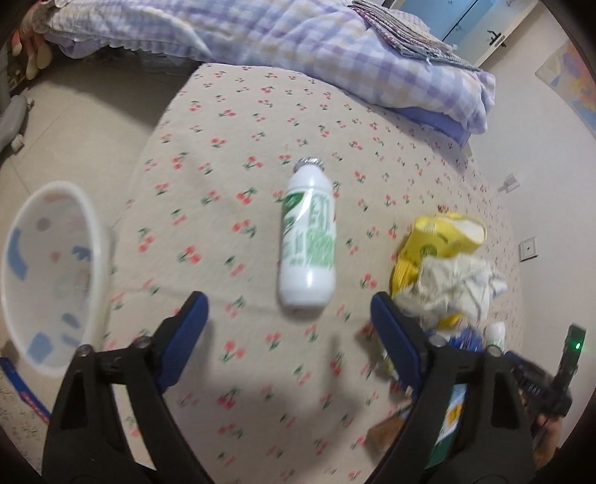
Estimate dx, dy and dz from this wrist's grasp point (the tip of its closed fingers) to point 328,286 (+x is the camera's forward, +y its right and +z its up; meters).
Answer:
(0.015, 0.026, 0.001)

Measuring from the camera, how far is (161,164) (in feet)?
0.589

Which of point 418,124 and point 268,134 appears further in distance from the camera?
point 418,124

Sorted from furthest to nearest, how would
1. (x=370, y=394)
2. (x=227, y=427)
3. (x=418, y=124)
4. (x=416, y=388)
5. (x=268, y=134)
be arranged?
(x=418, y=124)
(x=268, y=134)
(x=370, y=394)
(x=227, y=427)
(x=416, y=388)

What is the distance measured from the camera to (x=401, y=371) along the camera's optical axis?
7.0 cm

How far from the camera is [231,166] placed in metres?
0.192

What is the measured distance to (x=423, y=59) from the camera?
22.0 cm

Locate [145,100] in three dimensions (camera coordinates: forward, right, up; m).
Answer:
(0.549, -0.473, 0.443)

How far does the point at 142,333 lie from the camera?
130 mm

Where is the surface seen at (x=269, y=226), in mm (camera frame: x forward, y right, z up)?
(182, -16, 7)

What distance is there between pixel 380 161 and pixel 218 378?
278mm

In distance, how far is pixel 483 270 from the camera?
12.2 centimetres

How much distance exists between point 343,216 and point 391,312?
0.423 feet

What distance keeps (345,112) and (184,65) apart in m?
0.699

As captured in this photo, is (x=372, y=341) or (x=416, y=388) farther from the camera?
(x=372, y=341)

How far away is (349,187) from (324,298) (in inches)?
4.91

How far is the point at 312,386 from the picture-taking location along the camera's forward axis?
14.7 cm

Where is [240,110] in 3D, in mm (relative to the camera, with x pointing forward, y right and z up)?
(221, -53, 135)

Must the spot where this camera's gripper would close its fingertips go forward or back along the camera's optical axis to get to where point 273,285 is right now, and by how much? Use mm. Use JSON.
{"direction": "forward", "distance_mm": 36}

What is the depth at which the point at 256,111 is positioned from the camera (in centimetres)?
22.4

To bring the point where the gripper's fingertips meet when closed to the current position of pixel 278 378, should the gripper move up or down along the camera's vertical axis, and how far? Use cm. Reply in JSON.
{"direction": "down", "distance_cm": 6.9}

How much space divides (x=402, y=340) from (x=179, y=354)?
8.7cm

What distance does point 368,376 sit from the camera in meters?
0.162

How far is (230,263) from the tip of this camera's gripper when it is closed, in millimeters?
56

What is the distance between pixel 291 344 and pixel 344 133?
0.234m

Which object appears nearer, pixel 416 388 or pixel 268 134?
pixel 416 388

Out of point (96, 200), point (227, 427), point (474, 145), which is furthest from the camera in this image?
point (474, 145)
